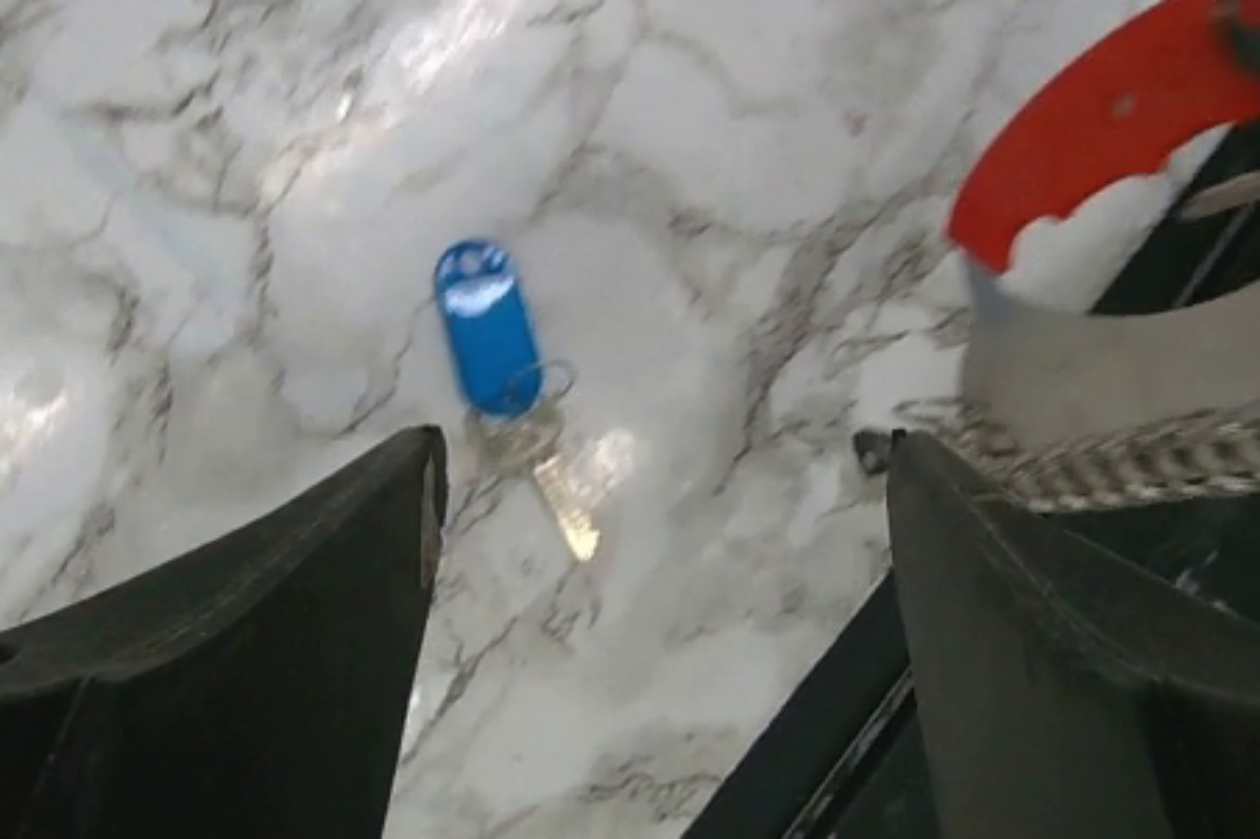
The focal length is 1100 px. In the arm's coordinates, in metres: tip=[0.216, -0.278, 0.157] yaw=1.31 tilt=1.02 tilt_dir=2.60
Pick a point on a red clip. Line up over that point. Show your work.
Red clip: pixel (1152, 85)
Where the gripper would land: (451, 434)
Error right in the picture ≈ 0.100 m
Error up in the picture ≈ 0.066 m
Picture right, in the arm's axes = (cos(yaw), sin(yaw)) = (cos(1.31), sin(1.31)) = (0.258, 0.966)
Picture up, in the arm's axes = (-sin(yaw), cos(yaw)) = (-0.966, 0.258)
Move = error right * picture right + error up * picture up = 0.100 * (0.258, 0.966) + 0.066 * (-0.966, 0.258) = (-0.038, 0.114) m
Goal = tip + move = (0.216, -0.278) + (-0.038, 0.114) = (0.178, -0.164) m
Length of the move = sqrt((-0.038)^2 + 0.114^2) = 0.120 m
Lined up before moving (within 0.02 m)? 0.120 >= 0.02, so no
